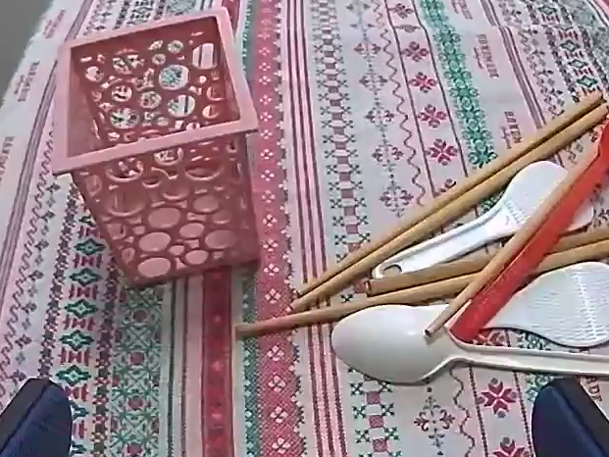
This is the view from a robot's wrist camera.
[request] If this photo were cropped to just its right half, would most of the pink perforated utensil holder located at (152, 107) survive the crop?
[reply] no
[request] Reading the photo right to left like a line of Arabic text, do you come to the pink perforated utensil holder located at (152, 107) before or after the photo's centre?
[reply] after
